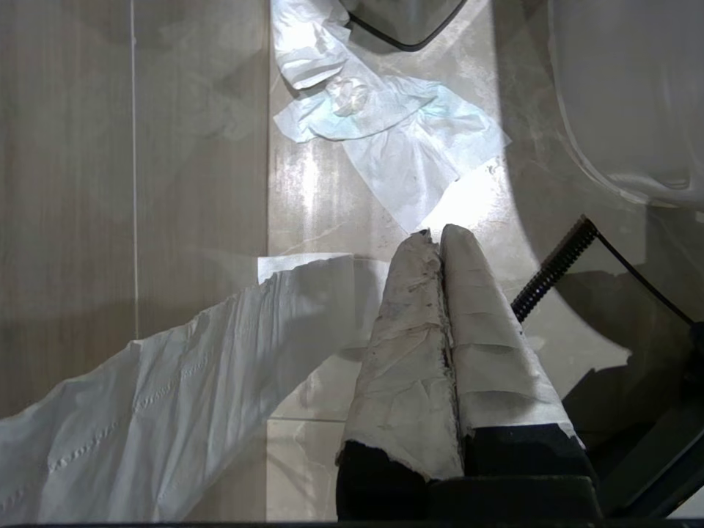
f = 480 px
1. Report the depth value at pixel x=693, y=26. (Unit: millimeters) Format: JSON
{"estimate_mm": 295}
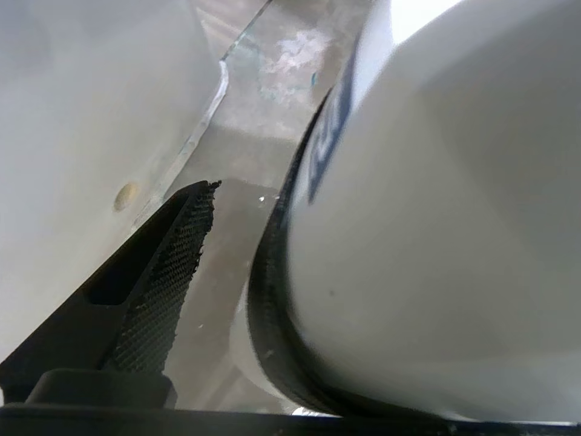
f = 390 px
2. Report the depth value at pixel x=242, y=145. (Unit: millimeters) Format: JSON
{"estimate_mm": 295}
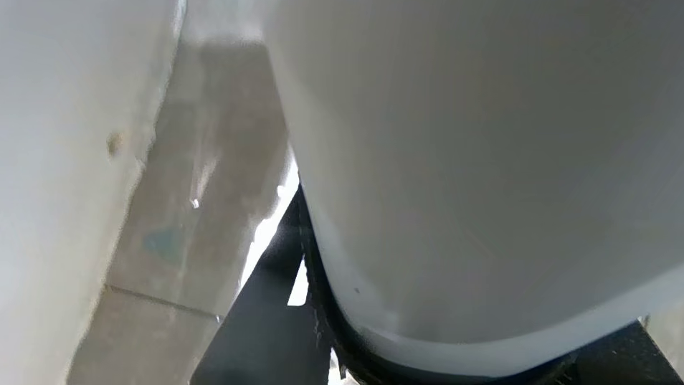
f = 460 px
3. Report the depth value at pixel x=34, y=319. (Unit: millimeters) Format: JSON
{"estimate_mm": 300}
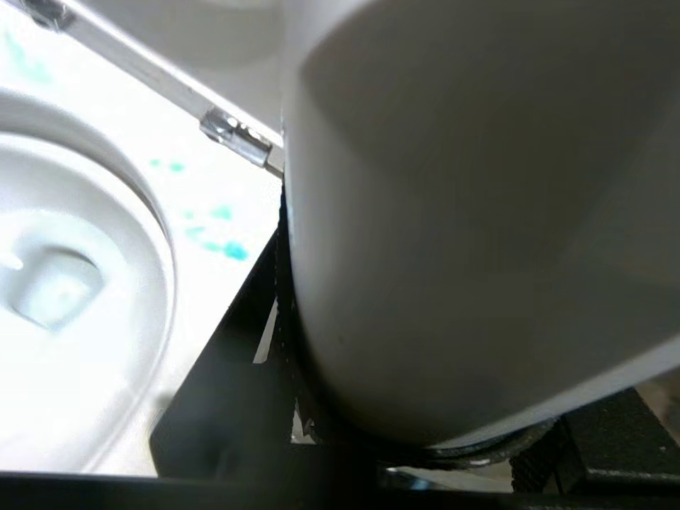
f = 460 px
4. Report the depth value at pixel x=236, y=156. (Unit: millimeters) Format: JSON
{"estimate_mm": 372}
